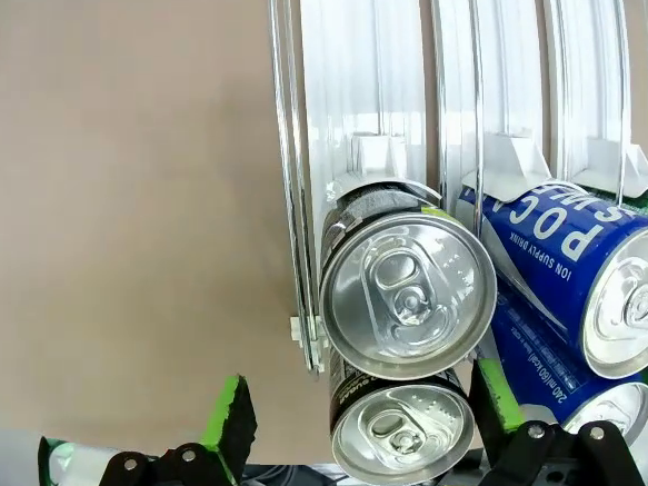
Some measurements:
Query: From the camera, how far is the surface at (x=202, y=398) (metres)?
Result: Roughly 0.274 m.
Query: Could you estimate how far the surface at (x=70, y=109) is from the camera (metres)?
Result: Roughly 0.211 m.
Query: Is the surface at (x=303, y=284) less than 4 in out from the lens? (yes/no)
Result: No.
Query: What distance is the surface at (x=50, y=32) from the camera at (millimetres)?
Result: Roughly 194 mm.
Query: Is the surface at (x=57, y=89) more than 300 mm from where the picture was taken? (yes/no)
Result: No.
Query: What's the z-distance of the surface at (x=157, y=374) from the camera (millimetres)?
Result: Roughly 268 mm.
